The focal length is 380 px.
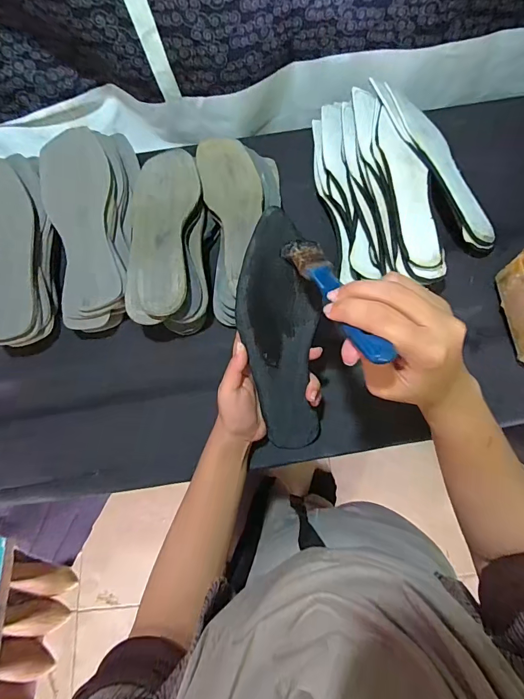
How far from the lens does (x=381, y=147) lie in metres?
0.455

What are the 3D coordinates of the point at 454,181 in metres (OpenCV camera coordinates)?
(0.254, -0.223, 0.471)

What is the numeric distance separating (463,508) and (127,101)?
0.827 m

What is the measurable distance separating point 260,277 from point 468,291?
0.290 meters

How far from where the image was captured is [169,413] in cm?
50.9

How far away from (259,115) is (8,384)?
24.75 inches

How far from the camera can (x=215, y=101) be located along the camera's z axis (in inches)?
25.83

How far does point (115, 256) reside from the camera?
473mm

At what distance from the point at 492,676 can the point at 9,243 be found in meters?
0.601

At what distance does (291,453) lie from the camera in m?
0.449

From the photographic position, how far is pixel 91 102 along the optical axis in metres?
0.686

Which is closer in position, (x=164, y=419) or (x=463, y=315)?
(x=463, y=315)

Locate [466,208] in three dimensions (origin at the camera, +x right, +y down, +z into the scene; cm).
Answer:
(26.5, -18.3, 46.4)

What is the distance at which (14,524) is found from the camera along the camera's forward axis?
742 millimetres

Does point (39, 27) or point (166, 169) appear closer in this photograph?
point (166, 169)

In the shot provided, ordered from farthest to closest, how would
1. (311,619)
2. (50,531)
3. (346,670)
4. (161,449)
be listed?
(50,531) > (161,449) > (311,619) > (346,670)

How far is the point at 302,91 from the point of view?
69.8 centimetres

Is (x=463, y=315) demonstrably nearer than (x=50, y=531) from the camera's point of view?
Yes

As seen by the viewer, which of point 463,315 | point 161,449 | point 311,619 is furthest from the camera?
point 161,449

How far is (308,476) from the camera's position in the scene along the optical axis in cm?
129.0

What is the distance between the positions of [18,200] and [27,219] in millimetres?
32

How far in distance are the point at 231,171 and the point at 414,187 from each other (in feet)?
0.783

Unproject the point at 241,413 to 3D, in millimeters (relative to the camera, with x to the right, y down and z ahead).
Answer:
(-19, 61, 387)
